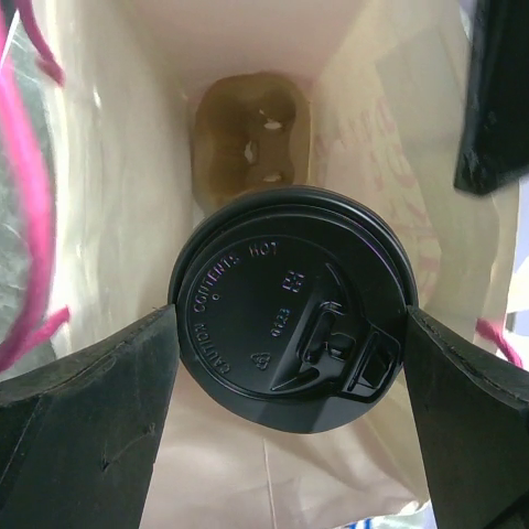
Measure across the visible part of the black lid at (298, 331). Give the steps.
Actual span ≈ 8.2 cm
Opposite edges: (275, 189), (315, 431)
Apparent span = √((315 − 275)² + (431 − 189)²) = 245 px
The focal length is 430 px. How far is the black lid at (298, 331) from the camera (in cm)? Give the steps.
Depth = focal length × actual span / apparent span = 430 × 8.2 / 245 = 14.4 cm
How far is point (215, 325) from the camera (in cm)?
14.3
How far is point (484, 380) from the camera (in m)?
0.084
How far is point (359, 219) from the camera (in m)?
0.137
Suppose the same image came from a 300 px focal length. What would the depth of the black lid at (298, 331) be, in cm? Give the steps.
Depth = focal length × actual span / apparent span = 300 × 8.2 / 245 = 10.0 cm
